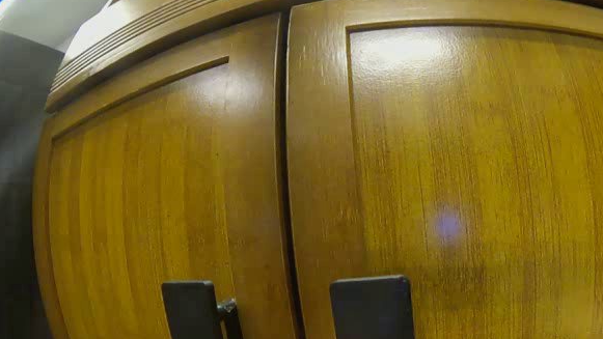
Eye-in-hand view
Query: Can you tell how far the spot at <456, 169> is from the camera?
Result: approx. 13.9 cm
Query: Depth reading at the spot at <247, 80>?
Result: approx. 18.9 cm
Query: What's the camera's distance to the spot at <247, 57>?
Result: approx. 19.5 cm
